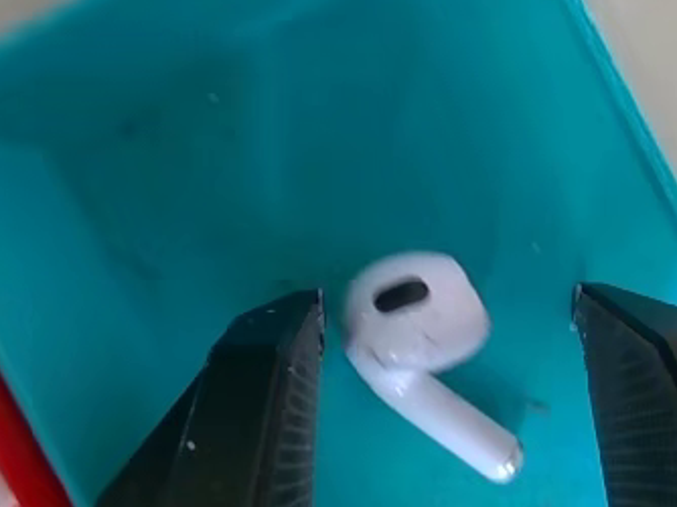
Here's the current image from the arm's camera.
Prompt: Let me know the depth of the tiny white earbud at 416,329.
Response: Its depth is about 3.7 in.

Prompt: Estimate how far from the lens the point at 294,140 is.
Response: Roughly 4.2 in from the viewpoint.

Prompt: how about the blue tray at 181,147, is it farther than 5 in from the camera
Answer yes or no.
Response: No.

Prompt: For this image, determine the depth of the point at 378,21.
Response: Roughly 4.2 in.

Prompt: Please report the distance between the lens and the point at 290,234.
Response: Around 4.2 in.

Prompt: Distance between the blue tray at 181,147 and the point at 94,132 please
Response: About 0.4 in.

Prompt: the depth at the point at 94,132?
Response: 4.1 in, roughly.

